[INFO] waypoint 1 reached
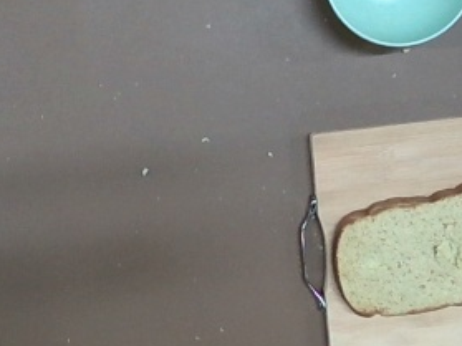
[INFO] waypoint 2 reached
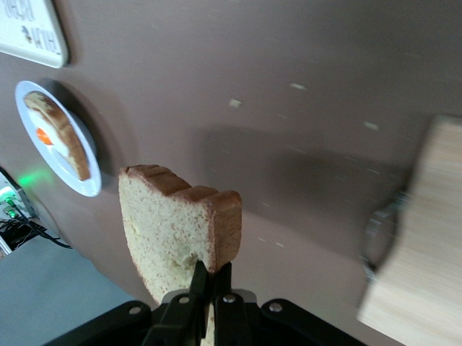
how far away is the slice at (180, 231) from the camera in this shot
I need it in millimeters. about 153 millimeters
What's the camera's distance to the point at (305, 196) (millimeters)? about 279 millimeters
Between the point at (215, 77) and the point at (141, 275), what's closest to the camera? the point at (141, 275)
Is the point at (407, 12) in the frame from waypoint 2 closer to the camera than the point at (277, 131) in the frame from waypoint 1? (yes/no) yes
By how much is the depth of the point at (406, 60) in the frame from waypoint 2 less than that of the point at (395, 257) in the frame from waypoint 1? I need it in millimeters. 450 millimeters
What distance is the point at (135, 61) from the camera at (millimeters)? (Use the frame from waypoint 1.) about 603 millimeters
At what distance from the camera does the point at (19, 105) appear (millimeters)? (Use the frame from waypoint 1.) about 609 millimeters
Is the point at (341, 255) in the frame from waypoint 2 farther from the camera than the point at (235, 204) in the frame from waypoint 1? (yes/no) no
